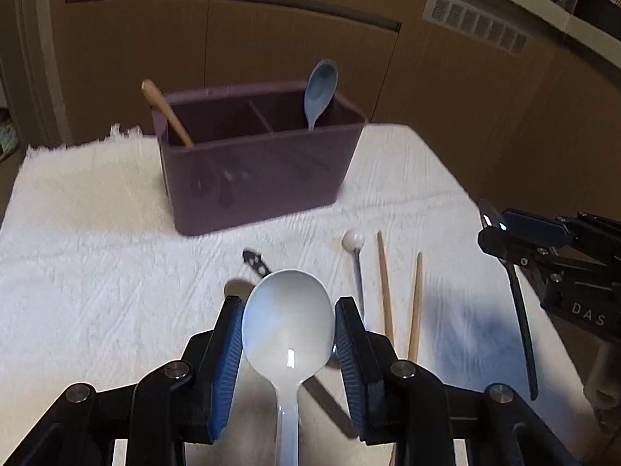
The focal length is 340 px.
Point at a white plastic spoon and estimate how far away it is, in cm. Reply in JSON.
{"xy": [287, 327], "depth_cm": 12.4}
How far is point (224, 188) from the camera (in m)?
0.285
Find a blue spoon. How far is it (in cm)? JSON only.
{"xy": [320, 88], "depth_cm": 32.8}
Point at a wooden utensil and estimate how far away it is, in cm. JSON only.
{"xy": [157, 100], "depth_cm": 26.5}
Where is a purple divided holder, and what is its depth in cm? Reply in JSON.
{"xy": [254, 165], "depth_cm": 27.9}
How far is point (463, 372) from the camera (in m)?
0.256
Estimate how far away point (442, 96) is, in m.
0.749
